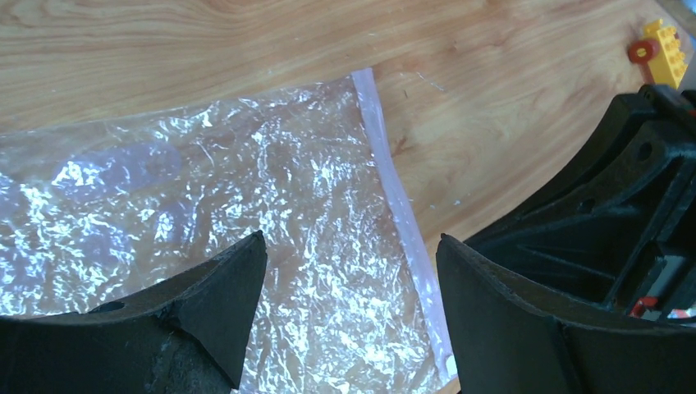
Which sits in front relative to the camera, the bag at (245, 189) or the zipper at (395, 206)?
The bag is nearer the lens.

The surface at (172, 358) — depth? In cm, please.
Roughly 7.2 cm.

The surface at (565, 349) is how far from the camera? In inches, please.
The camera is 2.4 in from the surface at (565, 349).

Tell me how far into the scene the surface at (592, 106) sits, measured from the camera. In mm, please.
Close to 394 mm.

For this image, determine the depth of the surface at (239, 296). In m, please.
0.114 m, roughly.

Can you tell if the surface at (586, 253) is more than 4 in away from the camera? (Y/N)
Y

